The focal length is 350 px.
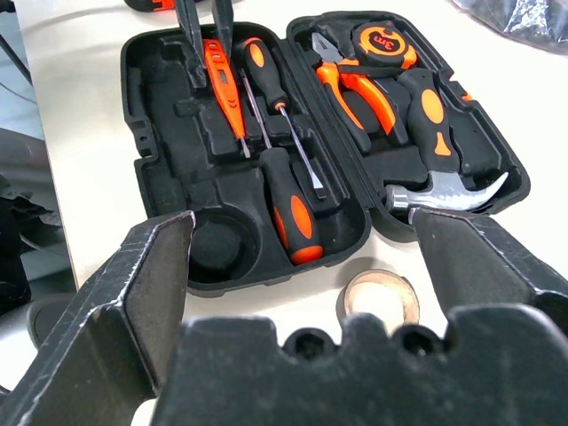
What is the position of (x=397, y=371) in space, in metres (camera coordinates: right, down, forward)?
(0.014, 0.019, 0.041)

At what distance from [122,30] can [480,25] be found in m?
0.41

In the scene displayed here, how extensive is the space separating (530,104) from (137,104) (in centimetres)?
37.6

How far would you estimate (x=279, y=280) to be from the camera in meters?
0.21

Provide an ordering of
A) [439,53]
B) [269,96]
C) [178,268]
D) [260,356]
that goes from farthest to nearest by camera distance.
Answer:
[439,53] > [269,96] > [178,268] > [260,356]

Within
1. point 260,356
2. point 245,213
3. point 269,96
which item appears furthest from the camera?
point 269,96

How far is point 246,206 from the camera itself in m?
0.24

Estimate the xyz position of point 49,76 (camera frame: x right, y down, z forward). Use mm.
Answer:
(-190, -107, 284)

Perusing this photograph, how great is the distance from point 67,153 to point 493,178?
0.33m

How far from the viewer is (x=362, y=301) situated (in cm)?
22.5

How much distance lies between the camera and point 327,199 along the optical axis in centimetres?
25.8

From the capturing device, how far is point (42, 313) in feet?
1.07

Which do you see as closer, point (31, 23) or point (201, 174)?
point (201, 174)

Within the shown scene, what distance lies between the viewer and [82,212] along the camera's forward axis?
22.9 cm

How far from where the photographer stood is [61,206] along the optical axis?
0.757 ft

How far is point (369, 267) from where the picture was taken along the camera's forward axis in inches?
9.43

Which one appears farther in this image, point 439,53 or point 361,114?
point 439,53

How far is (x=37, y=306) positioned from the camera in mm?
328

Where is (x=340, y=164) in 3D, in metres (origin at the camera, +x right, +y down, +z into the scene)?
(0.043, -0.032, 0.258)

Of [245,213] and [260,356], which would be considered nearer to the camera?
[260,356]

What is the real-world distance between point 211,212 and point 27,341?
0.698 ft

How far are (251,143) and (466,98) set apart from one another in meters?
0.21

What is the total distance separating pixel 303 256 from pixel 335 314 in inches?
1.60
